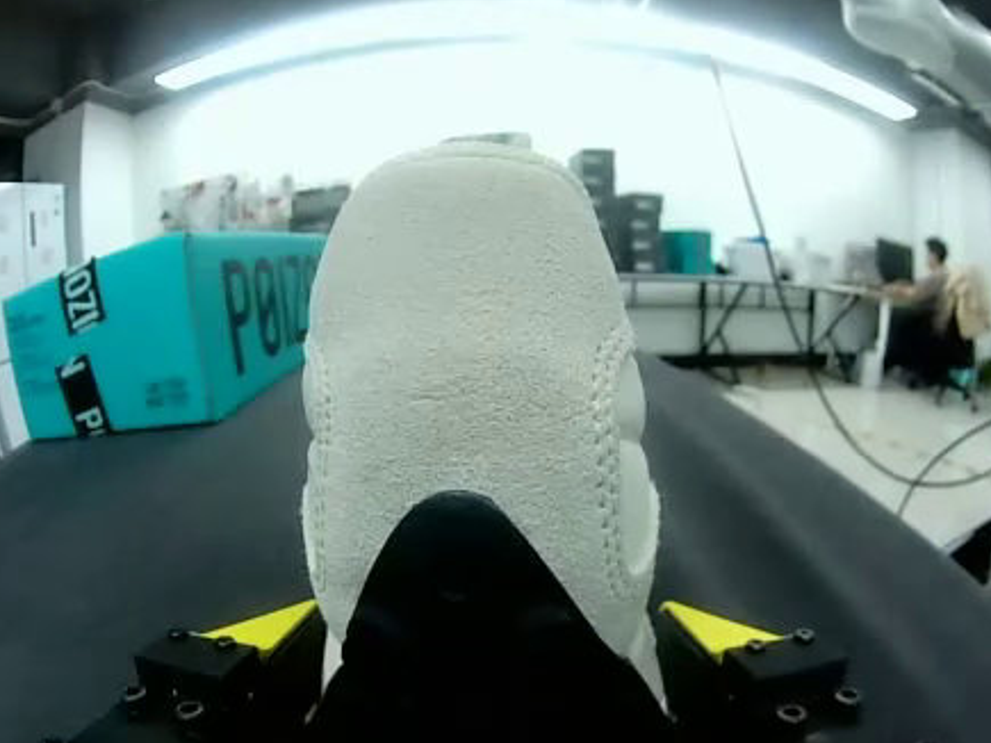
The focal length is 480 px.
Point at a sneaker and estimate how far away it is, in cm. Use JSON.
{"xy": [472, 352], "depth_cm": 7.2}
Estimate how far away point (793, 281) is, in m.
2.745
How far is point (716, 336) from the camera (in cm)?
319.7
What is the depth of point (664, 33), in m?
2.230
